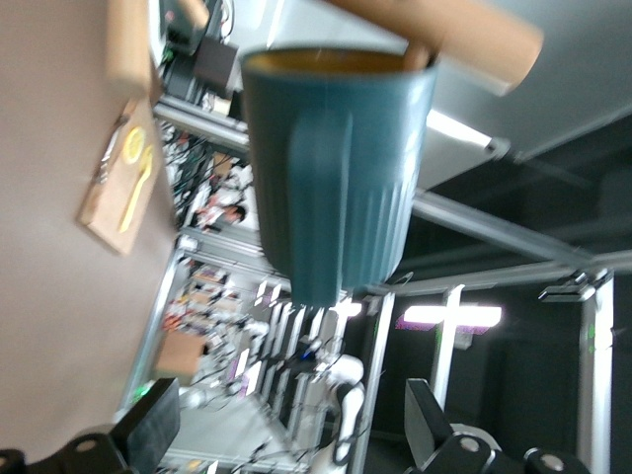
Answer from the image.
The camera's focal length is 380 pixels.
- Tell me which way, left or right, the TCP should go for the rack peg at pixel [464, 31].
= right
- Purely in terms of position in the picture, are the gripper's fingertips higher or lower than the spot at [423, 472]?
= higher
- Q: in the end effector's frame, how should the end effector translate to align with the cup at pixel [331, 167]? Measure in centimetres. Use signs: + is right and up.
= [+1.5, +9.2]
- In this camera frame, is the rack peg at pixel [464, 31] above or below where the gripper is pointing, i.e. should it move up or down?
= up
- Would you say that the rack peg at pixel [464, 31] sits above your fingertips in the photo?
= yes
